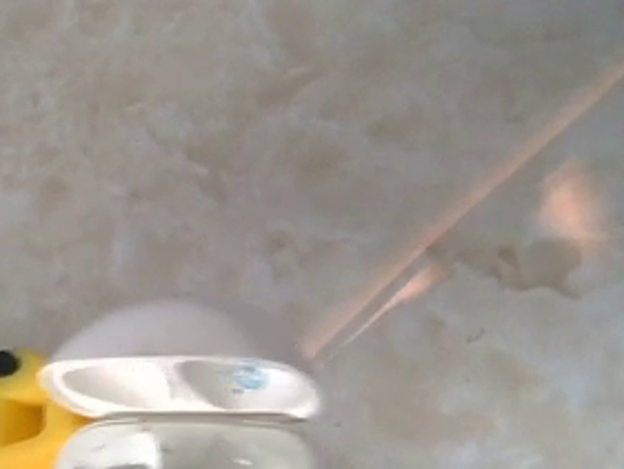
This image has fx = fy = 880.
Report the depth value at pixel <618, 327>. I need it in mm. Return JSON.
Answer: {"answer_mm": 405}
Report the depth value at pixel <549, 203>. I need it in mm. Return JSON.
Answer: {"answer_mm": 436}
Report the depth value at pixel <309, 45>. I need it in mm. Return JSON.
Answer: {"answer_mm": 535}
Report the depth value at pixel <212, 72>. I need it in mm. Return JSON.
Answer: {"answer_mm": 569}
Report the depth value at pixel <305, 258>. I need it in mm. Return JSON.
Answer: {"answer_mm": 495}
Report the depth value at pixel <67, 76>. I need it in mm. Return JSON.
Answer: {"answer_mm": 644}
